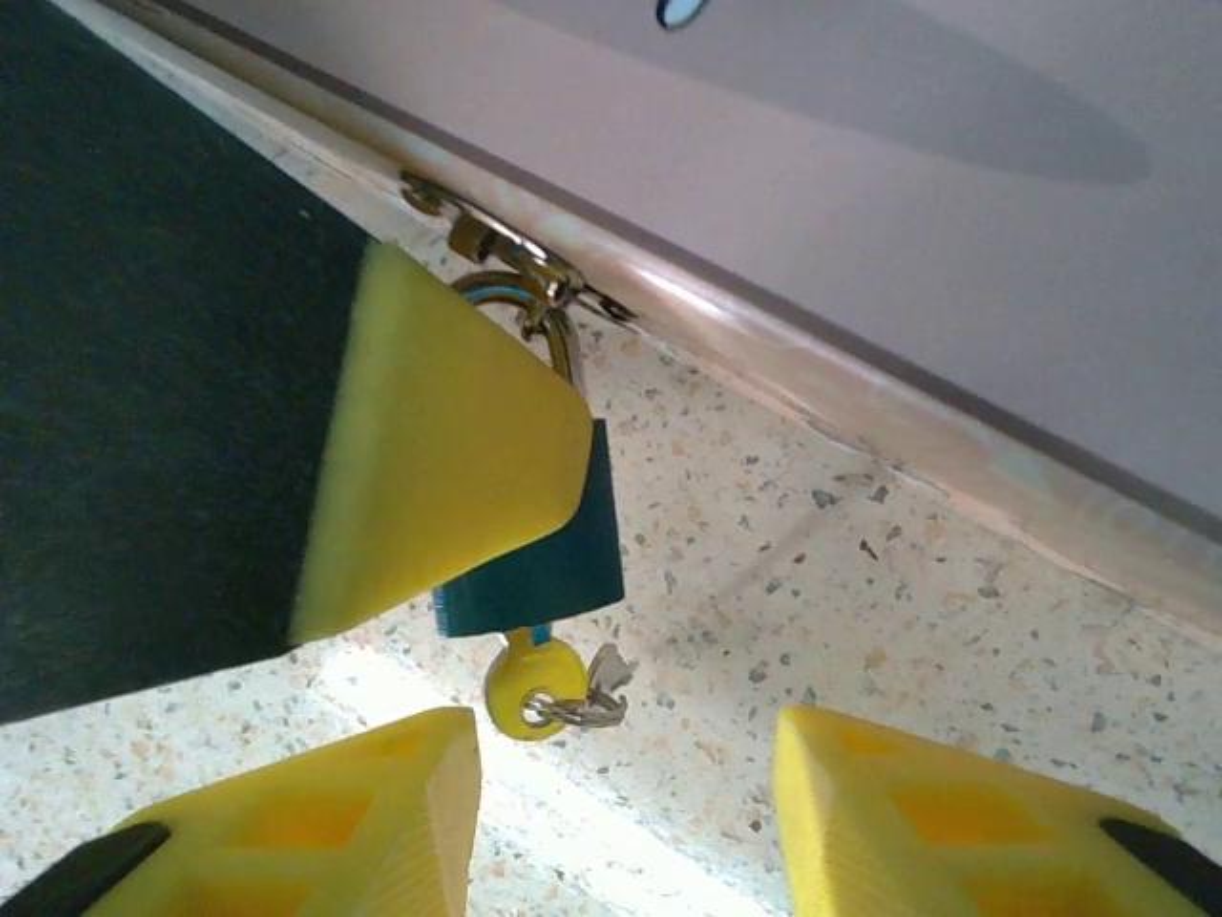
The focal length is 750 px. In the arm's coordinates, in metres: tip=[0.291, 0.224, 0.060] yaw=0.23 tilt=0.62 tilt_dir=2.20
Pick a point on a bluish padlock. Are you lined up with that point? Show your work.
Bluish padlock: pixel (568, 574)
Where the gripper would land if lowered straight down: (696, 677)
Gap right in the image ≈ -0.007 m
Gap up in the image ≈ 0.021 m
Image right, in the arm's axes = (cos(yaw), sin(yaw)) = (cos(0.23), sin(0.23)) = (0.974, 0.228)
Image up, in the arm's axes = (-sin(yaw), cos(yaw)) = (-0.228, 0.974)
Move = gap right · image right + gap up · image up = -0.007 · (0.974, 0.228) + 0.021 · (-0.228, 0.974) = (-0.012, 0.019) m
Target = tip + move = (0.291, 0.224) + (-0.012, 0.019) = (0.279, 0.243) m
Length of the move = √((-0.012)² + 0.019²) = 0.022 m
Lined up (within 0.02 m)? 0.022 ≥ 0.02, so no
